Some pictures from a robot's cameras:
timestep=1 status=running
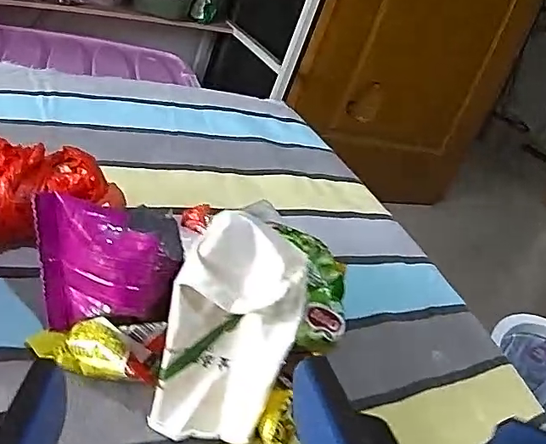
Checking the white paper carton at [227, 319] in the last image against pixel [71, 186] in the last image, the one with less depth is the white paper carton at [227, 319] in the last image.
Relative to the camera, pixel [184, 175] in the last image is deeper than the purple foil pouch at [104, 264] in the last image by 16.7 cm.
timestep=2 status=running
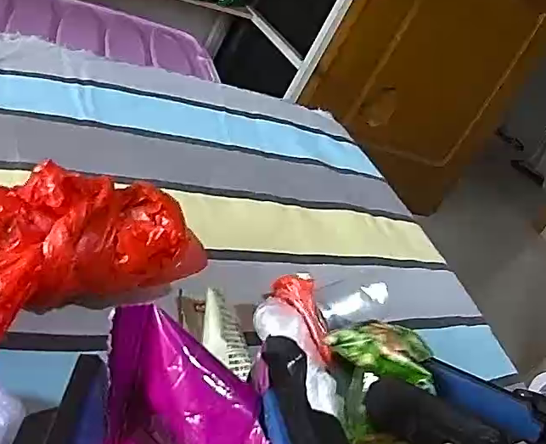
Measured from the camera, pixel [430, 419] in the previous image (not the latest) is 25.9 cm away.
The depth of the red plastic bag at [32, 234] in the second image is 16.0 cm.
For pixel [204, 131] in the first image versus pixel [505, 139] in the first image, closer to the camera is pixel [204, 131] in the first image.
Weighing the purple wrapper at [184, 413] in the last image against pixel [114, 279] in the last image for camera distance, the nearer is the purple wrapper at [184, 413] in the last image.
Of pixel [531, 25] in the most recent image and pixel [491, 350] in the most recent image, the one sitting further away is pixel [531, 25] in the most recent image.
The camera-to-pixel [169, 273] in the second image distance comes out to 19.4 cm.
